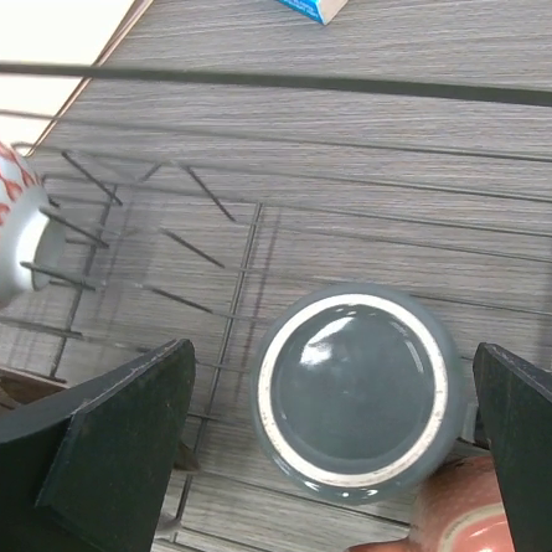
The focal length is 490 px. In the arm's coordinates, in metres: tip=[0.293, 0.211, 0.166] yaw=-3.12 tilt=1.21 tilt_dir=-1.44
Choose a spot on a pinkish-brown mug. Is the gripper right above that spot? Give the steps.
Pinkish-brown mug: at (458, 551)
Where the gripper would land: (360, 375)
Error right in the picture: about 0.033 m
Error up in the picture: about -0.059 m
Picture right, in the arm's axes = (cos(yaw), sin(yaw)) = (cos(-3.12), sin(-3.12)) = (-1.000, -0.022)
Picture up, in the arm's axes = (-sin(yaw), cos(yaw)) = (0.022, -1.000)
Move = error right * picture right + error up * picture up = 0.033 * (-1.000, -0.022) + (-0.059) * (0.022, -1.000) = (-0.034, 0.058) m
Target = tip + move = (0.293, 0.211) + (-0.034, 0.058) = (0.259, 0.269) m
Length of the move = sqrt((-0.034)^2 + 0.058^2) = 0.067 m
Lined up (within 0.02 m)? 0.067 >= 0.02, so no
